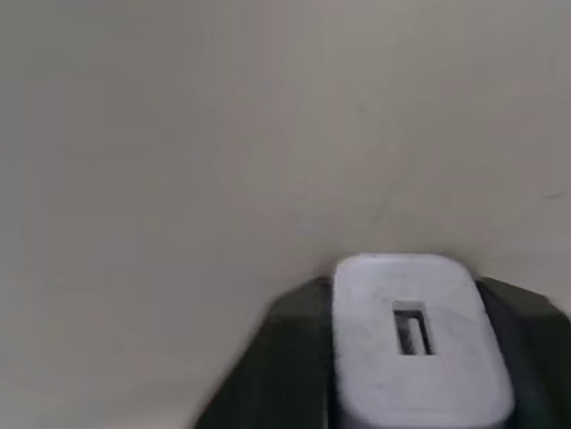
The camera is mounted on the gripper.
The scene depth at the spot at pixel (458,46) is 8 centimetres.
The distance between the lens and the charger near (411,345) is 9 centimetres.
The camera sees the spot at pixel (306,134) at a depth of 8 centimetres.
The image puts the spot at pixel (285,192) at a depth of 9 centimetres.
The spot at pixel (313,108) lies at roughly 8 centimetres from the camera.
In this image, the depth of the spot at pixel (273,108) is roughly 8 centimetres.
